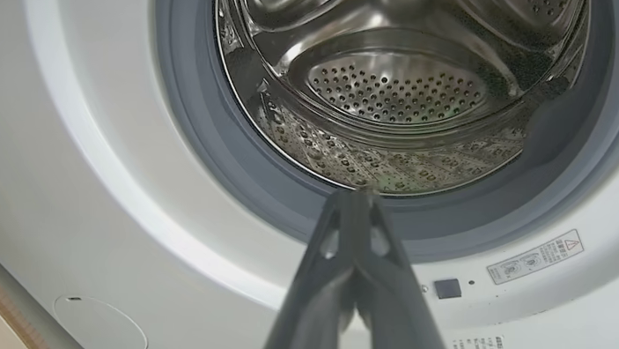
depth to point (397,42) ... 658 millimeters.
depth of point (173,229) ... 417 millimeters.
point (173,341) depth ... 506 millimeters.
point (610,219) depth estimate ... 316 millimeters.
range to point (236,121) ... 407 millimeters.
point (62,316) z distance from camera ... 530 millimeters.
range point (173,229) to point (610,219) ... 376 millimeters.
